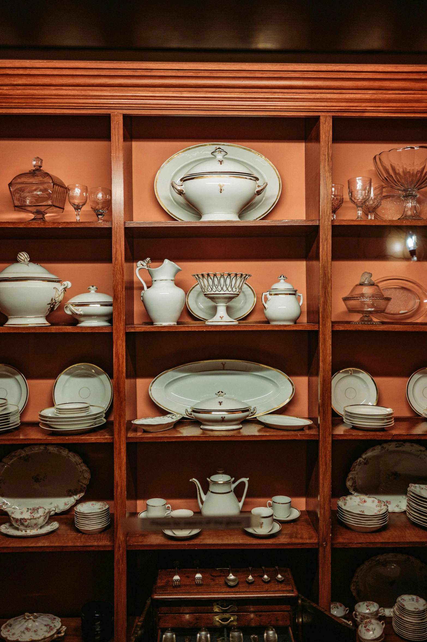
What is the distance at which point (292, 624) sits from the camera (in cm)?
184

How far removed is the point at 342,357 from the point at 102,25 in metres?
1.64

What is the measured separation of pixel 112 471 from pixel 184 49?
1810 millimetres

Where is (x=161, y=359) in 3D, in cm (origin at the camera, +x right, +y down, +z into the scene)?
(-24, 18, 219)

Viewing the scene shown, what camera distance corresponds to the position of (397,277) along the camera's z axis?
218 cm

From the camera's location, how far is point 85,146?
2176 millimetres

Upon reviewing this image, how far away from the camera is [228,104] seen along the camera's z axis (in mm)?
1931

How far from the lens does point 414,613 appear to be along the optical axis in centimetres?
192

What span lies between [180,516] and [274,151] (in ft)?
5.41

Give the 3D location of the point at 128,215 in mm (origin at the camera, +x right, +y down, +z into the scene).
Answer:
(-360, -448, 2039)

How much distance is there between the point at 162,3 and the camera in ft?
5.16

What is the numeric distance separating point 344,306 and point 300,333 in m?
0.23

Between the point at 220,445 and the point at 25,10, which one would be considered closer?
the point at 25,10

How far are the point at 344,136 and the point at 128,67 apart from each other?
993mm

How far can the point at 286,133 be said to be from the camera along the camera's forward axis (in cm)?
218

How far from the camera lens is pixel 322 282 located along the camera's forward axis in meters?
1.89

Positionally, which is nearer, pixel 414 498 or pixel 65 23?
pixel 65 23

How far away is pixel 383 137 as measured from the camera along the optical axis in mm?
2201

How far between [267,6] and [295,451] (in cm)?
176

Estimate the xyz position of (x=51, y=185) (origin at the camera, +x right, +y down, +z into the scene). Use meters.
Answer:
(-0.68, -0.57, 2.01)

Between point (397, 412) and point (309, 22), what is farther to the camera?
point (397, 412)
